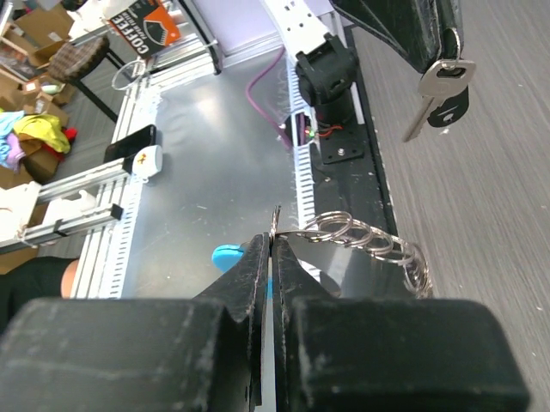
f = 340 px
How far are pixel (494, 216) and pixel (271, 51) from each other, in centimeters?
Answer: I get 56.9cm.
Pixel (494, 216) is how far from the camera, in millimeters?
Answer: Depth: 425mm.
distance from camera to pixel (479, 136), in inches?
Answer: Around 19.0in.
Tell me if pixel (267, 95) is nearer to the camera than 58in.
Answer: Yes
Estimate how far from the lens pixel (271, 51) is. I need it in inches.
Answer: Depth: 29.7in.
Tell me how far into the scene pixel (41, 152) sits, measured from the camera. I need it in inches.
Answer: Roughly 90.0in.
